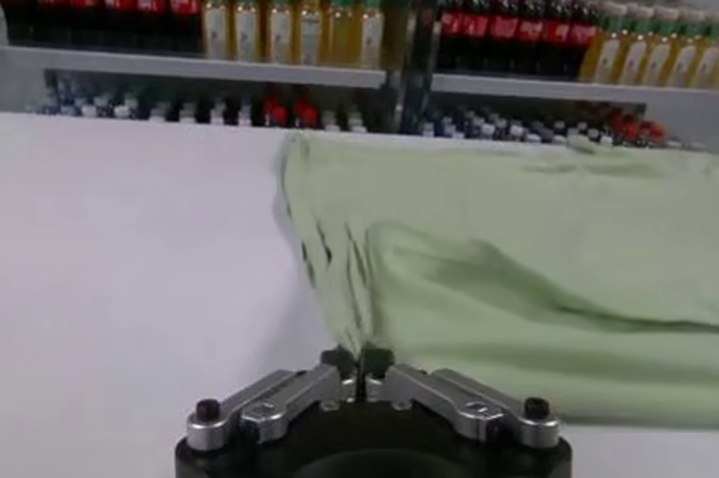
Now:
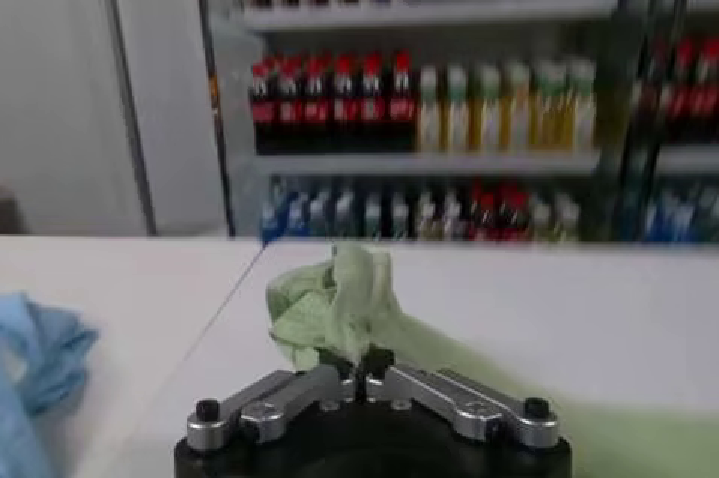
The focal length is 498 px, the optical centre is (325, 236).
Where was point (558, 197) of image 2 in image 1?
[349, 115]
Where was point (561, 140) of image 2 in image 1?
[351, 52]
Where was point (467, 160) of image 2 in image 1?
[257, 65]
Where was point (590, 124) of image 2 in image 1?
[378, 39]
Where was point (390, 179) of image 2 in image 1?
[183, 88]
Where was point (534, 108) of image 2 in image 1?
[325, 16]
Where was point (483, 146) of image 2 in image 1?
[274, 52]
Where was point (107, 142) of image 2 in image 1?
out of view
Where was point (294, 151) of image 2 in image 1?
[55, 40]
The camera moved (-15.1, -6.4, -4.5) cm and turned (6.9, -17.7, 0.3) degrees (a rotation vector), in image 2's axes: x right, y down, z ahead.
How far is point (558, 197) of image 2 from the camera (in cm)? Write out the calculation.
In image 1: (349, 115)
Lens distortion: small
Without the rotation = (349, 115) rotated by (-6.9, 17.7, -0.3) degrees = (508, 171)
Disparity in x = 508 - 558 = -50 px
Pixels from centre = 508 - 325 = 183 px
Depth = (focal length * move right - pixels from centre * move ahead) / disparity = (498 * (-15.1) - 183 * (-4.5)) / (-50) = (-7519.8 - (-823.5)) / (-50) = -6696.3 / (-50) = 133.9 cm
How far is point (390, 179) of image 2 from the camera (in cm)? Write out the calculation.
In image 1: (183, 88)
Lens distortion: small
Without the rotation = (183, 88) rotated by (-6.9, 17.7, -0.3) degrees = (342, 156)
Disparity in x = 342 - 390 = -48 px
Pixels from centre = 342 - 325 = 17 px
Depth = (focal length * move right - pixels from centre * move ahead) / disparity = (498 * (-15.1) - 17 * (-4.5)) / (-48) = (-7519.8 - (-76.5)) / (-48) = -7443.3 / (-48) = 155.1 cm
